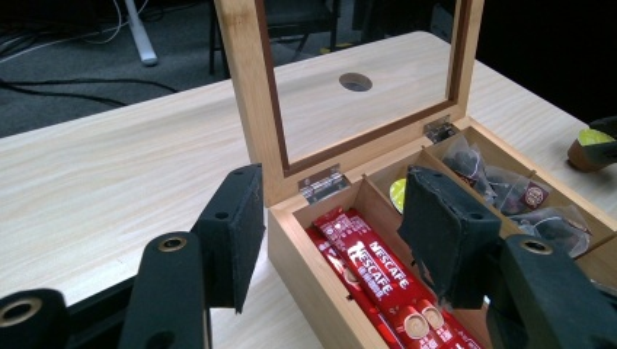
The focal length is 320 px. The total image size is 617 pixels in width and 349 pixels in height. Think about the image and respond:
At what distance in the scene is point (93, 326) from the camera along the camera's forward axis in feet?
0.197

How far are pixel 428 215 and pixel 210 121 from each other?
0.341 metres

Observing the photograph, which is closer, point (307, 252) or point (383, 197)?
point (307, 252)

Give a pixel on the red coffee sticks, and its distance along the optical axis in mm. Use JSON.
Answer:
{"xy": [371, 265], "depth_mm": 219}

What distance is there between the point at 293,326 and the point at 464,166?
0.195m

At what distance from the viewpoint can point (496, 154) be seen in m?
0.293

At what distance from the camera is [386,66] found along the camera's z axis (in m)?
0.253

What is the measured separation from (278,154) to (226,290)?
140mm

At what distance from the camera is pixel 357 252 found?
0.225 meters

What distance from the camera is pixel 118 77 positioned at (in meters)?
1.442

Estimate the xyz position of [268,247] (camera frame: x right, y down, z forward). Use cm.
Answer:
(-3.4, 6.1, 26.5)

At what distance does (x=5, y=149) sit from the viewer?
323mm

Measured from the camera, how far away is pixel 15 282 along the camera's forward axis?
0.241 meters

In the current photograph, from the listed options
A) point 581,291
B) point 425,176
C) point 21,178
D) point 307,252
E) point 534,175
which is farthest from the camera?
point 21,178

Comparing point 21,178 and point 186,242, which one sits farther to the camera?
point 21,178

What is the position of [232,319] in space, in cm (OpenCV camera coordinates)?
(-5.8, 11.0, 24.0)

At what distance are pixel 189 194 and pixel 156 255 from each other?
0.261m

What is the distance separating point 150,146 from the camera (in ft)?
1.136
